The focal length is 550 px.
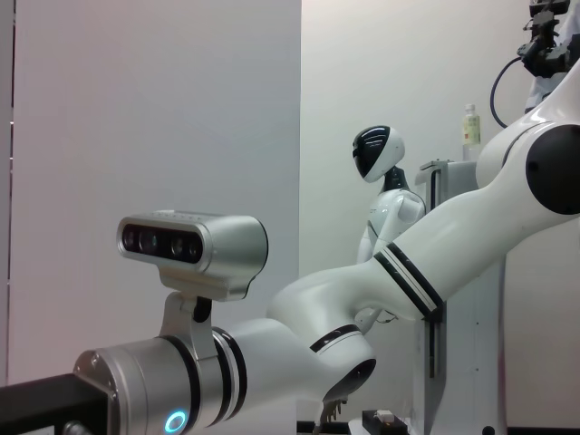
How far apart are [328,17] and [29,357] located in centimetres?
219.6

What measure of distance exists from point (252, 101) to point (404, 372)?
201.2cm

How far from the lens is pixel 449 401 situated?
2001 millimetres

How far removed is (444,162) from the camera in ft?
6.450

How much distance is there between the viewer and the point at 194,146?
783mm

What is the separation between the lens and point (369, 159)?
6.836ft

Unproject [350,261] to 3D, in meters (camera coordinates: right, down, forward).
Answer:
(0.312, 0.194, 2.585)

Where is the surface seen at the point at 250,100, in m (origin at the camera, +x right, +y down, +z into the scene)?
(-0.047, -0.171, 0.787)

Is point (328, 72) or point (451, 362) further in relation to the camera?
point (328, 72)

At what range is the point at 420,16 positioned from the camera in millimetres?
2568

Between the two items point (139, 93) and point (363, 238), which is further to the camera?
point (363, 238)

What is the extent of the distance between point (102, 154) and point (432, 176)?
145.7 cm

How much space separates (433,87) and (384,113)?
25.6cm

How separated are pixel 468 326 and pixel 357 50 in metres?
1.348

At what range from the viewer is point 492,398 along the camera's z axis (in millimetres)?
2004

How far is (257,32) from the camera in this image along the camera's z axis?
0.792 m

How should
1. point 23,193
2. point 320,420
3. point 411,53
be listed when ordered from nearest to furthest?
point 23,193, point 320,420, point 411,53

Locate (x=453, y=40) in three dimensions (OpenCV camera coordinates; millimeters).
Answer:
(785, -833, 2577)

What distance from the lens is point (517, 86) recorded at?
2.586 m

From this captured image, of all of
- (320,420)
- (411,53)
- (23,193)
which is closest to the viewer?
(23,193)

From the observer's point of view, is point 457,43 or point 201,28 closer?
point 201,28

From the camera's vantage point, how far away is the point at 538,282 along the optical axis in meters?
2.635

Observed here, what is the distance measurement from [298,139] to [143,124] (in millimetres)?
220
